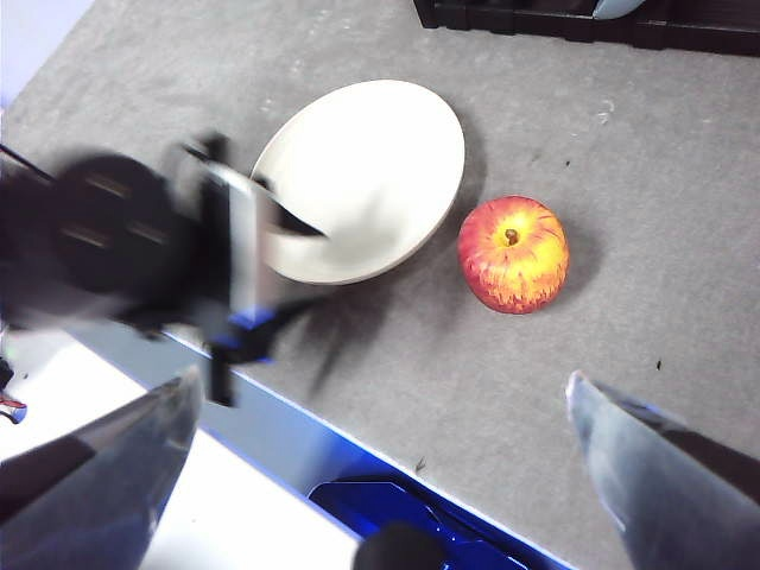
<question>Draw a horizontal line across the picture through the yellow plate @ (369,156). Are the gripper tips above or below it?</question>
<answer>below</answer>
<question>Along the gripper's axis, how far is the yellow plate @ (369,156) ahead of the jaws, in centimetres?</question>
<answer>~37.8cm</answer>
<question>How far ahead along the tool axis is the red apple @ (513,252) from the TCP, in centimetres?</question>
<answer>~19.3cm</answer>
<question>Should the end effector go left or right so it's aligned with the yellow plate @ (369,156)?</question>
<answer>left</answer>
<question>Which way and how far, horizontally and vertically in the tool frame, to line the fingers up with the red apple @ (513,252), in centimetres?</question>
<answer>right by 7.5cm, down by 2.7cm</answer>
